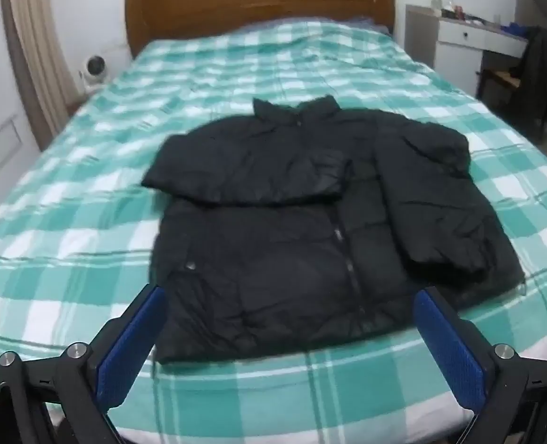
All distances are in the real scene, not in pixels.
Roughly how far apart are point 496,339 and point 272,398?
248 millimetres

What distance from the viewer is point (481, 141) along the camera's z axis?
556 mm

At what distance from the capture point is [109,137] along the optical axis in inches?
32.62

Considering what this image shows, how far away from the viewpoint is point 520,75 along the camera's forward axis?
1205mm

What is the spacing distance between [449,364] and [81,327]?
0.39 metres

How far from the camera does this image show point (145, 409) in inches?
9.17

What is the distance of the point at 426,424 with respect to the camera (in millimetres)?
195

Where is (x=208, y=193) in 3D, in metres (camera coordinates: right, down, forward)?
(-0.102, -0.044, 0.447)

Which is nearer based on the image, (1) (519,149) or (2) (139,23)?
(1) (519,149)

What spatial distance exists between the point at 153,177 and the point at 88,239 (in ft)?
0.54

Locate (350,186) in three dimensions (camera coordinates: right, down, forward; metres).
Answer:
(0.115, -0.052, 0.423)

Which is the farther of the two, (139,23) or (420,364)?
(139,23)

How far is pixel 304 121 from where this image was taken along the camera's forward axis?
641 mm

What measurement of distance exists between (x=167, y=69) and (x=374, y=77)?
1109 millimetres

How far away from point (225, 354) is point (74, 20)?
2382 millimetres

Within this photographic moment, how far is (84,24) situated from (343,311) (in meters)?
2.35

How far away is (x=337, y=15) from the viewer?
1437 millimetres

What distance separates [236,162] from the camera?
0.51 meters

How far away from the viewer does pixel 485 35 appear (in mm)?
1195

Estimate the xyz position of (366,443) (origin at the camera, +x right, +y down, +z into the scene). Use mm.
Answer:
(81, 207, 199)

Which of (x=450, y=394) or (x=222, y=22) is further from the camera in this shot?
(x=222, y=22)

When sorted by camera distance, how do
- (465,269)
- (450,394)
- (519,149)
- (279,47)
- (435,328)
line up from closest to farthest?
(435,328) → (450,394) → (465,269) → (519,149) → (279,47)

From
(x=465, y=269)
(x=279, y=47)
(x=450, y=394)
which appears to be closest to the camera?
(x=450, y=394)
